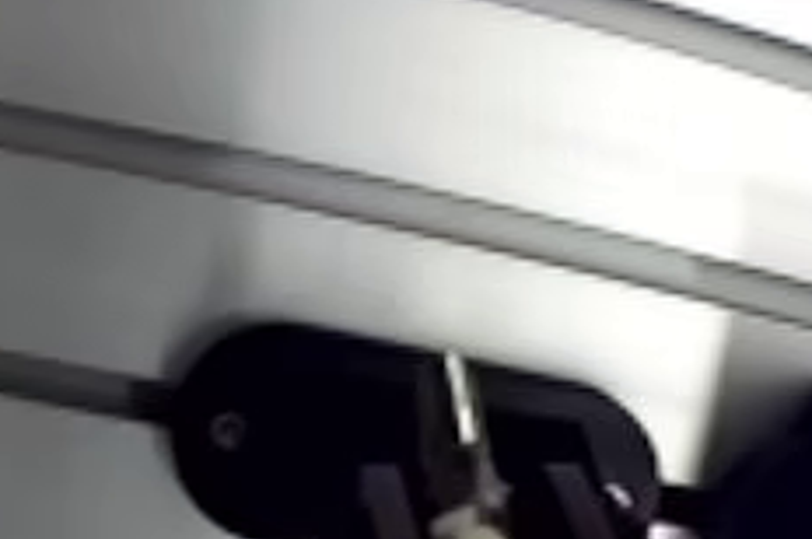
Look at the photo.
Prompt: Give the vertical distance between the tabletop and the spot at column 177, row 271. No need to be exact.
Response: It's 0in up.

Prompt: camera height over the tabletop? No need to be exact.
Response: It's 11in up.

